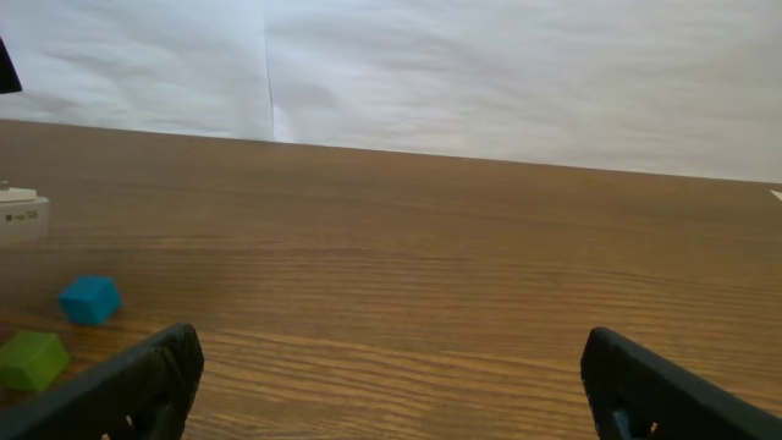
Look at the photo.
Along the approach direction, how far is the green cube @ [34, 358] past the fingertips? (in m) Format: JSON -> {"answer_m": 0.106}
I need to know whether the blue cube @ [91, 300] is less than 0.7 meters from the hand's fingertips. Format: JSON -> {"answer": true}
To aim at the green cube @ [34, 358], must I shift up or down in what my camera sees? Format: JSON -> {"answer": "down"}
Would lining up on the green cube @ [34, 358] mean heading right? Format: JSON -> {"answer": false}
